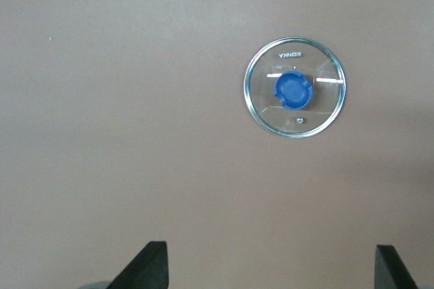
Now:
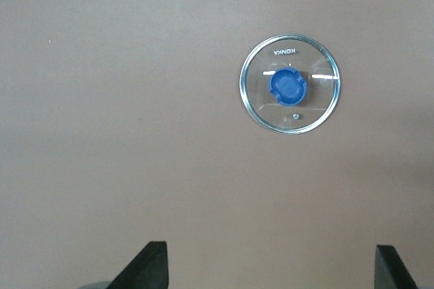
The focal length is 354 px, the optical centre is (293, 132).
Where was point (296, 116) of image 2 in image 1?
[300, 120]
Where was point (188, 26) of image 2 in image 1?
[192, 27]
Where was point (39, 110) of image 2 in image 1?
[39, 108]
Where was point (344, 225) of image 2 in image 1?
[346, 231]
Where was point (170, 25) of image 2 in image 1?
[174, 25]
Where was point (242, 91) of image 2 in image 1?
[246, 93]
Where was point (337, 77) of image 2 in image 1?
[342, 81]
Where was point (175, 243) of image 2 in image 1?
[174, 243]
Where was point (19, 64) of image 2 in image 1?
[20, 61]
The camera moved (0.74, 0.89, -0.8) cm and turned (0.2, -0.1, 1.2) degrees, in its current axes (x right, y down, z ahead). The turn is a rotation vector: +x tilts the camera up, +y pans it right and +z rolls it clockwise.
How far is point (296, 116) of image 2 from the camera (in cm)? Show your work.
In image 1: (300, 120)
Lens distortion: small
Corrected for the turn = (300, 120) rotated by (-0.2, 0.1, -1.2) degrees = (300, 121)
Shift in y = 121 - 116 = 5 px, too small to triangulate
Depth ~ 62.6 cm
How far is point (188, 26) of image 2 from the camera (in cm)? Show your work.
In image 1: (192, 27)
Lens distortion: small
Corrected for the turn = (192, 27) rotated by (-0.2, 0.1, -1.2) degrees = (191, 31)
Shift in y = 31 - 26 = 5 px, too small to triangulate
Depth ~ 60.3 cm
